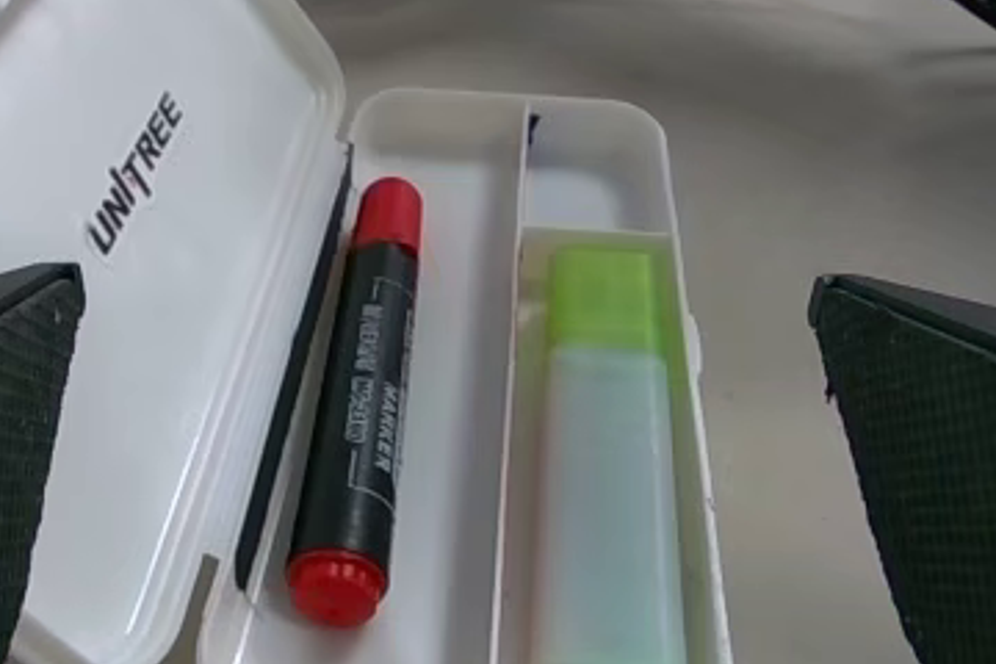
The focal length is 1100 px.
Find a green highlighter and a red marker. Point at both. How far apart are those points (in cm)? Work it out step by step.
Green highlighter: pixel (612, 482), depth ≈ 19.9 cm
Red marker: pixel (349, 405), depth ≈ 20.9 cm
Gap across the image ≈ 5.0 cm
Depth gap = 20.9 - 19.9 = 1.0 cm
Distance = sqrt(gap across the image^2 + depth gap^2) = sqrt(5.0^2 + 1.0^2) = 5.1 cm
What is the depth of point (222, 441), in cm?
20.8
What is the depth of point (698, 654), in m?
0.178
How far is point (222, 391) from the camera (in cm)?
21.6
